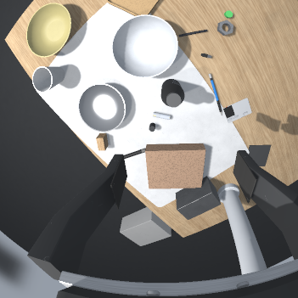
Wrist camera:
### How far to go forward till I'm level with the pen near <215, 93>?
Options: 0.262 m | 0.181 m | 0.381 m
0.381 m

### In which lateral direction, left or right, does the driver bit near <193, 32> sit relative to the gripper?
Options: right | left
right

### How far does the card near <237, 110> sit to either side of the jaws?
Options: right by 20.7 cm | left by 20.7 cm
right by 20.7 cm

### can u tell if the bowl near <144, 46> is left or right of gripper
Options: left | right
left

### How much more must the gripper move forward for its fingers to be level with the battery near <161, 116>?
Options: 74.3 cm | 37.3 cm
37.3 cm

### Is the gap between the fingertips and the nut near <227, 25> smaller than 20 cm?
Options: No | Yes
No

